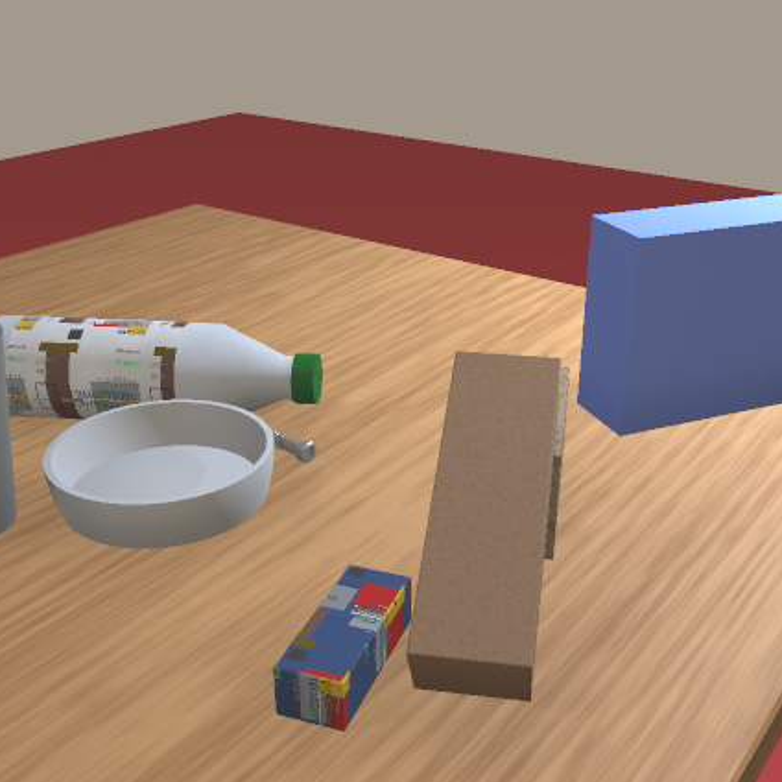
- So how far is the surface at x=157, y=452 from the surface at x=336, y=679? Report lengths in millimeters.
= 250
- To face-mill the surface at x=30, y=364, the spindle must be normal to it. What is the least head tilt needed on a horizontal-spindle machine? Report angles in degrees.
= 27
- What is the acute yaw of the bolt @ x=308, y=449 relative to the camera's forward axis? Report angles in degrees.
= 52
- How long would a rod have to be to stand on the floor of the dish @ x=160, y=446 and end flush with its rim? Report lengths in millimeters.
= 25
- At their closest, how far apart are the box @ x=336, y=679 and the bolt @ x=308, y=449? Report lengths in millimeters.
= 137
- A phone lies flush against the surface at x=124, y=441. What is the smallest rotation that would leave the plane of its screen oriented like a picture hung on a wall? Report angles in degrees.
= 14
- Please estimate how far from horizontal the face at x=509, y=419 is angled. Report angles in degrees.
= 29
